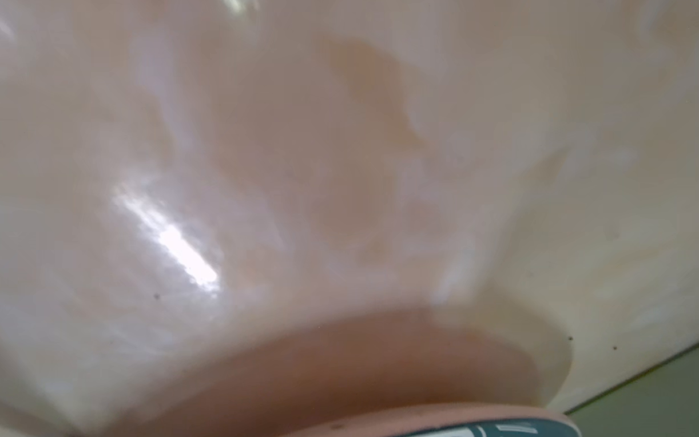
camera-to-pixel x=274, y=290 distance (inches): 3
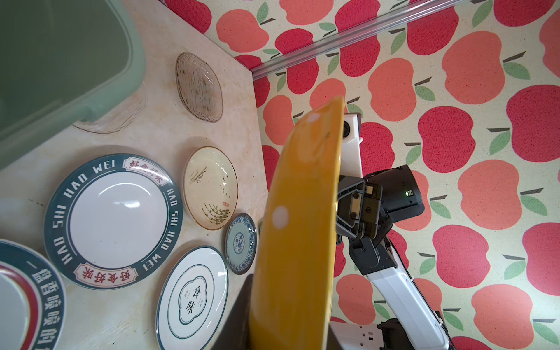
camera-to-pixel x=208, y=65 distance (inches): 20
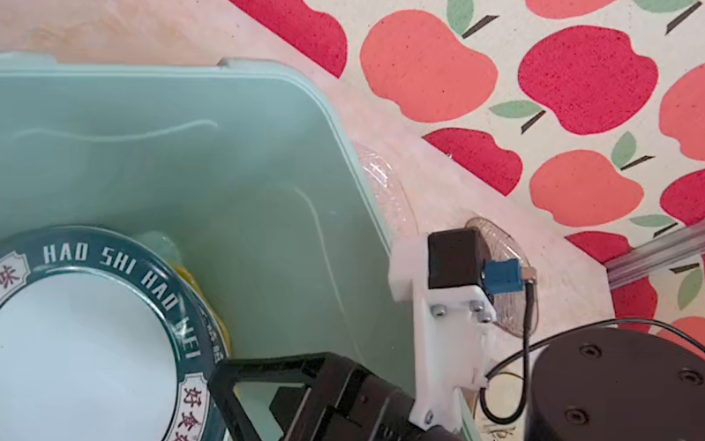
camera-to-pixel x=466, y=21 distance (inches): 28
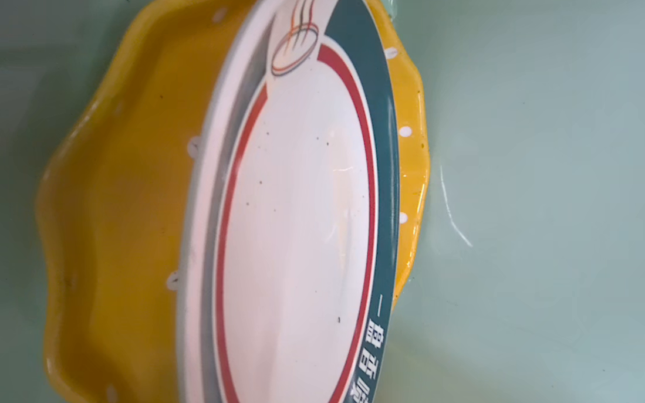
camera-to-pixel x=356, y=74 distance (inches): 6
